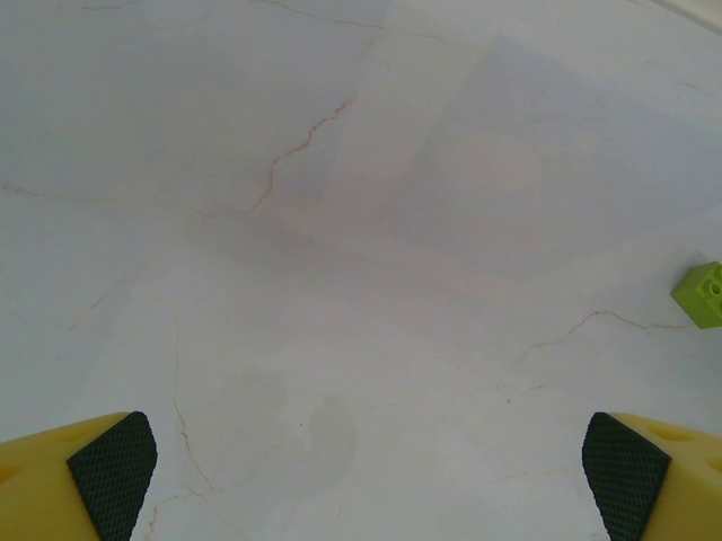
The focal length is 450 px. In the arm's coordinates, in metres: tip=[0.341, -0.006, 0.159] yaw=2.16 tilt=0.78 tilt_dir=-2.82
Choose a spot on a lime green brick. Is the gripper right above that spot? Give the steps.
Lime green brick: pixel (697, 293)
Spot straight below the gripper: (298, 418)
Gap right in the image ≈ 0.254 m
Gap up in the image ≈ 0.073 m
Image right, in the arm's axes = (cos(yaw), sin(yaw)) = (cos(2.16), sin(2.16)) = (-0.556, 0.831)
Image up, in the arm's axes = (-sin(yaw), cos(yaw)) = (-0.831, -0.556)
Move = gap right × image right + gap up × image up = 0.254 × (-0.556, 0.831) + 0.073 × (-0.831, -0.556) = (-0.202, 0.170) m
Target = tip + move = (0.341, -0.006) + (-0.202, 0.170) = (0.139, 0.164) m
Length of the move = √((-0.202)² + 0.170²) = 0.264 m
Lined up (within 0.02 m)? 0.264 ≥ 0.02, so no
